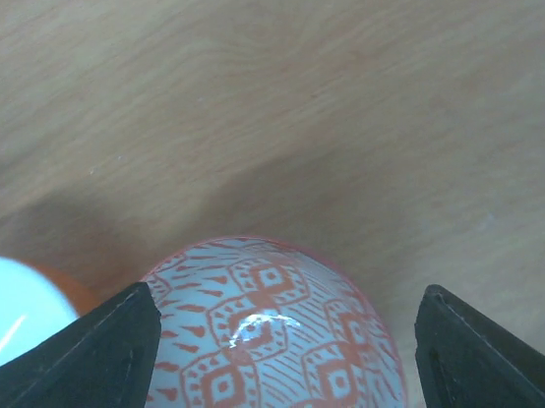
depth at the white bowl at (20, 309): 7.7 inches
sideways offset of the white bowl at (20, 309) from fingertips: left by 5.4 inches
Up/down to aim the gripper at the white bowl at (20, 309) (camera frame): down
